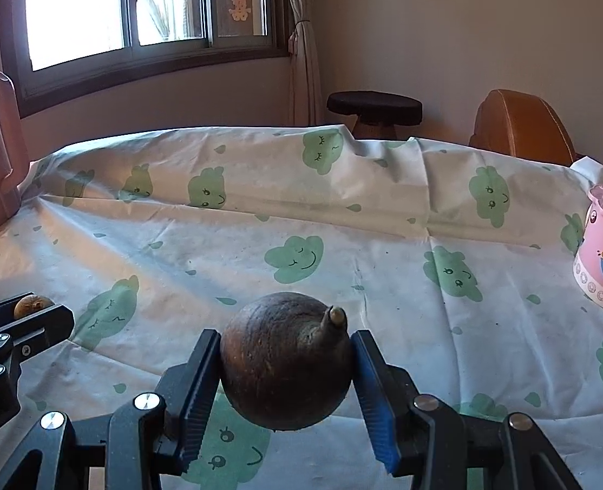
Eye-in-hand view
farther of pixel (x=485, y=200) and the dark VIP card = No dark VIP card in this image.
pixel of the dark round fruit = (x=286, y=370)
